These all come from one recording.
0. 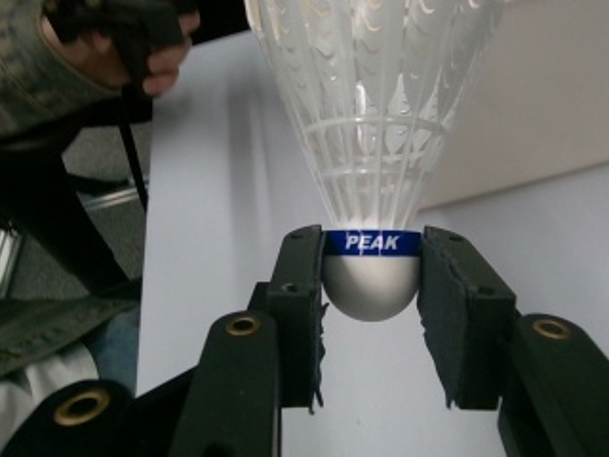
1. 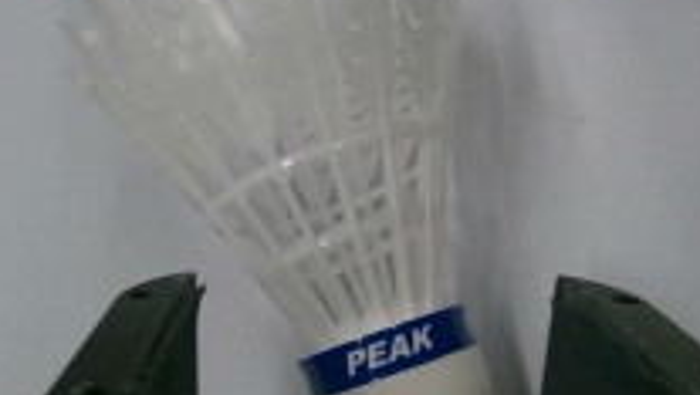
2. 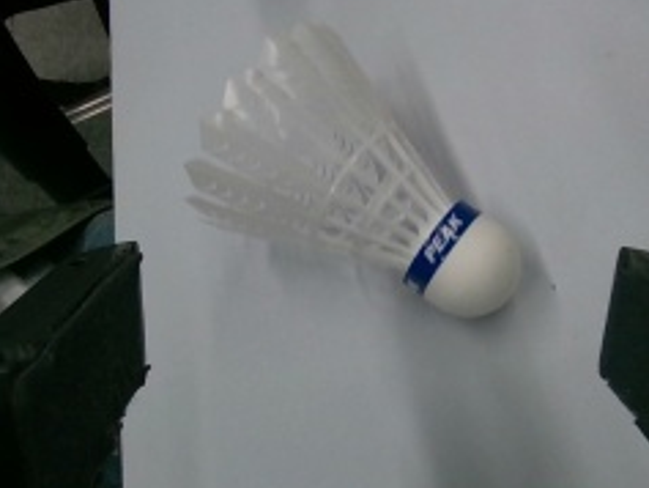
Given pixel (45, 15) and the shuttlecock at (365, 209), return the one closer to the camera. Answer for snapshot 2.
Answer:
The shuttlecock at (365, 209)
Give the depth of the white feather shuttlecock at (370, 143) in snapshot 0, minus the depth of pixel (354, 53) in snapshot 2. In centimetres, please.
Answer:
-11.9 cm
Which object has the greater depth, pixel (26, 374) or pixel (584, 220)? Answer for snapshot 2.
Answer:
Pixel (584, 220)
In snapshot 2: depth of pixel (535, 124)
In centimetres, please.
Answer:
~17.4 cm
